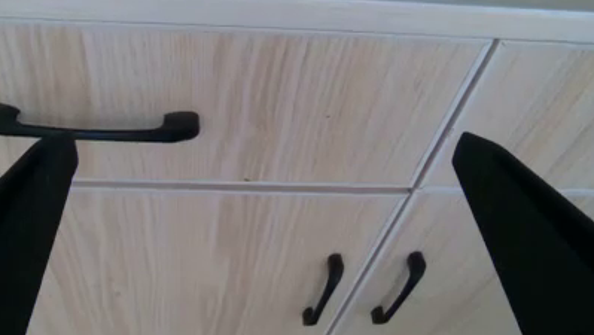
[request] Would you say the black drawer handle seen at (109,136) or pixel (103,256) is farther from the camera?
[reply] Pixel (103,256)
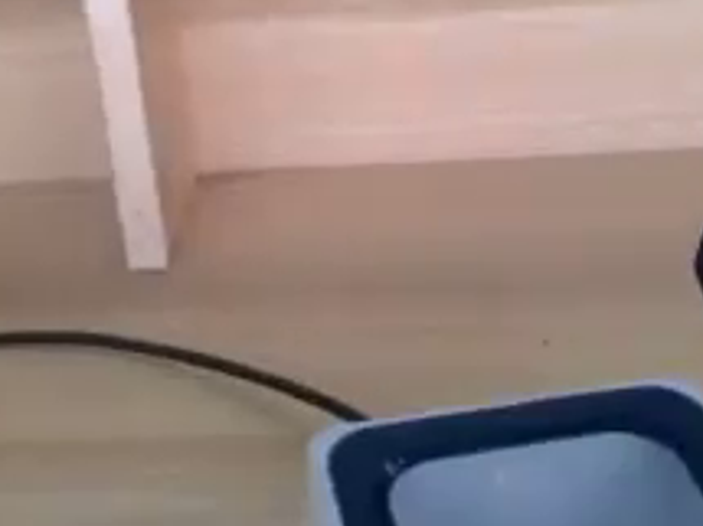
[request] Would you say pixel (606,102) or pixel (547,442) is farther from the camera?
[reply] Pixel (606,102)
